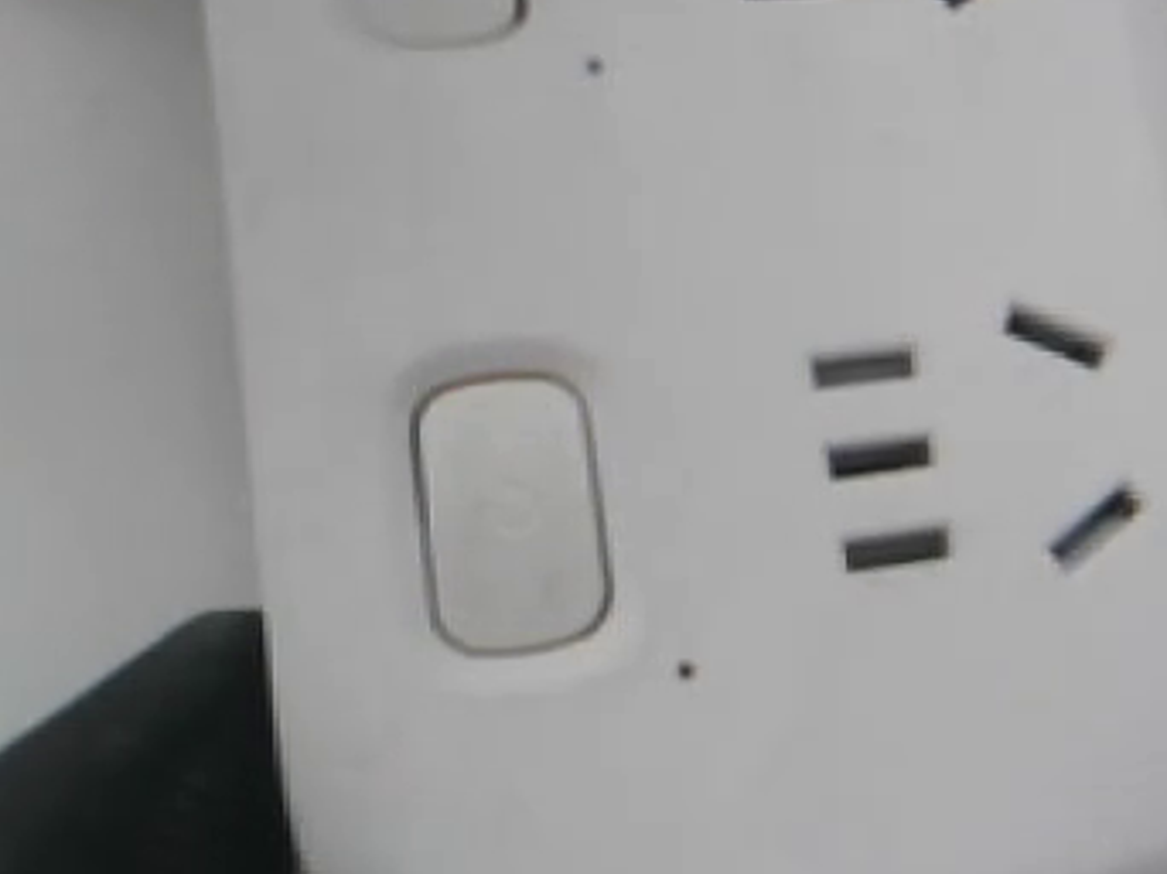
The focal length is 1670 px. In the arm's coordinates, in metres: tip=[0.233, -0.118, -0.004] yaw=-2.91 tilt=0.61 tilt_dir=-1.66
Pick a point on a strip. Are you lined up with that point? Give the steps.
Strip: pixel (755, 749)
Going straight down, the gripper lands at: (808, 812)
Offset right in the image ≈ -0.008 m
Offset up in the image ≈ 0.004 m
Image right, in the arm's axes = (cos(yaw), sin(yaw)) = (cos(-2.91), sin(-2.91)) = (-0.973, -0.230)
Image up, in the arm's axes = (-sin(yaw), cos(yaw)) = (0.230, -0.973)
Move = offset right · image right + offset up · image up = -0.008 · (-0.973, -0.230) + 0.004 · (0.230, -0.973) = (0.009, -0.002) m
New position = tip + move = (0.233, -0.118) + (0.009, -0.002) = (0.242, -0.120) m
Distance to move = √(0.009² + (-0.002)²) = 0.009 m
Lined up (within 0.02 m)? 0.009 < 0.02, so yes
